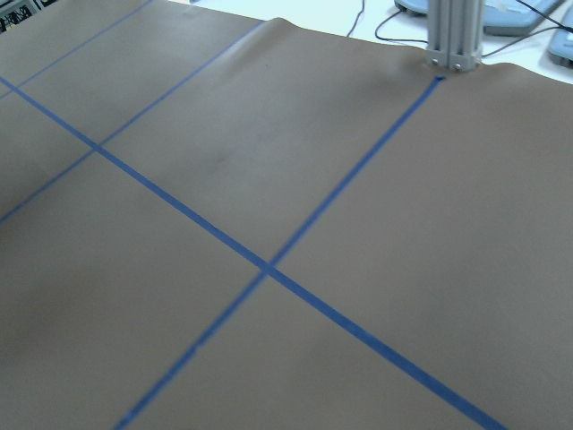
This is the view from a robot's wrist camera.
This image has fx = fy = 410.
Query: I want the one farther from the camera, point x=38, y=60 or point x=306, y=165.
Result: point x=38, y=60
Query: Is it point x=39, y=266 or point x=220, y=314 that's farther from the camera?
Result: point x=39, y=266
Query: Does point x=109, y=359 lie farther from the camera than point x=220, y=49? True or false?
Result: false
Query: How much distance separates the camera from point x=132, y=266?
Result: 485 mm
